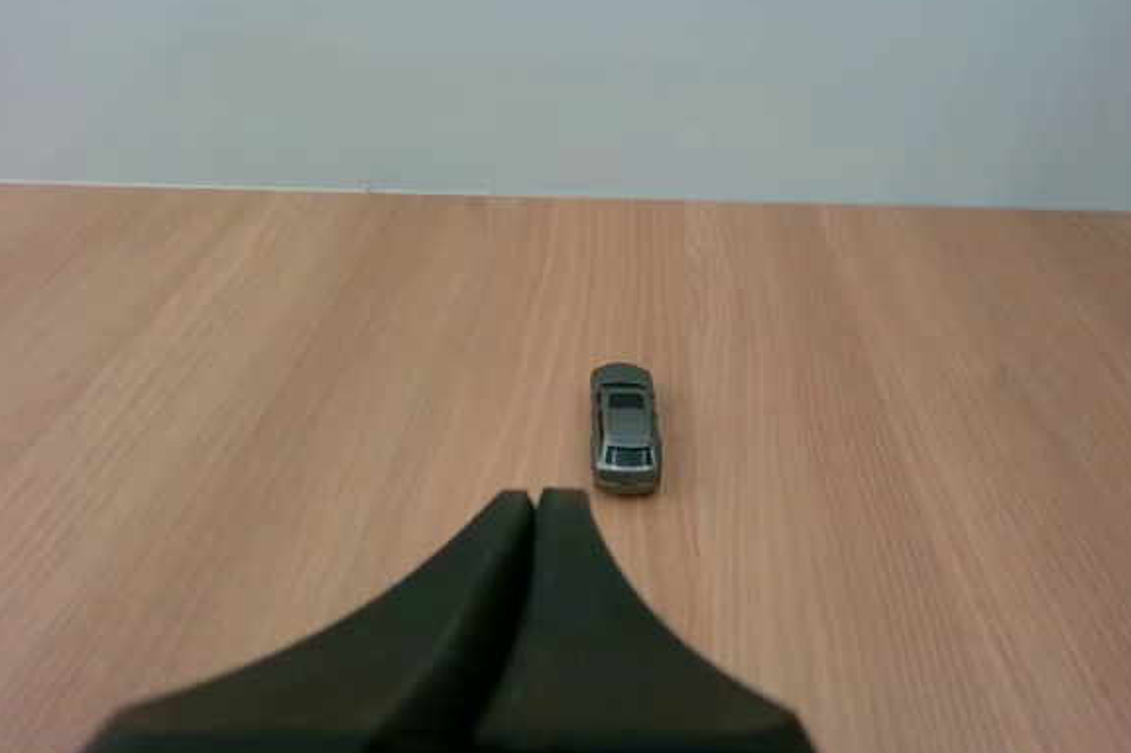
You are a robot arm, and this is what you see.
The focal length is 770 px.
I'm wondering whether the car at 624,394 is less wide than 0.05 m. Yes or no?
yes
